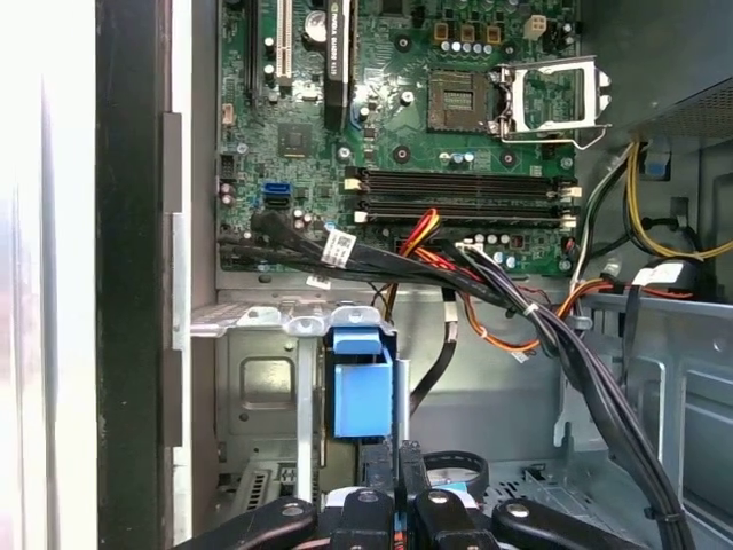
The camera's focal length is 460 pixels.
Not the pixel distance, the real one: how far is the motherboard at (458,138) from pixel (568,364) in centimetres? No need to be exact. Format: JSON
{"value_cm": 16}
What depth would a depth sensor at the camera report for the motherboard at (458,138) in centimetres? No need to be exact. Format: JSON
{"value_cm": 31}
Checking: how far is pixel (594,402) from my camera right now in centimetres? No need to be exact. Format: JSON
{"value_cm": 22}
Of pixel (191,490) and pixel (679,194), which sits deeper in the scene? Format: JSON
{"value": "pixel (679,194)"}
How far off is pixel (494,206) from whoever took this picture in centimetres? No need to be exact. Format: JSON
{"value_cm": 30}
Depth check: is pixel (568,364) in front of pixel (63,348) from the camera's point of view? Format: JSON
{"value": true}
